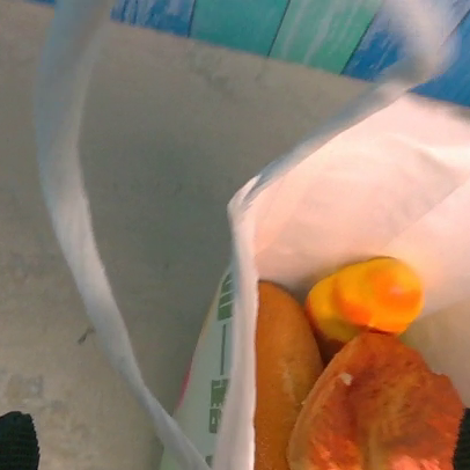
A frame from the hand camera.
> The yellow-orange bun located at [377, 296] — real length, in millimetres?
close to 71mm
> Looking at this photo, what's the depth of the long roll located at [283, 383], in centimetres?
Approximately 23.3cm.
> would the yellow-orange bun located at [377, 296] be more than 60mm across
no
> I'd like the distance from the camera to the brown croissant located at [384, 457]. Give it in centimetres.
Around 17.6cm.
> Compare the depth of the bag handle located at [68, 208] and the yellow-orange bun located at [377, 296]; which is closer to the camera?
I'd say the yellow-orange bun.
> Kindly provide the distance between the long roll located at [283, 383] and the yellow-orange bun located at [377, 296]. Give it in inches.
They're about 2.8in apart.
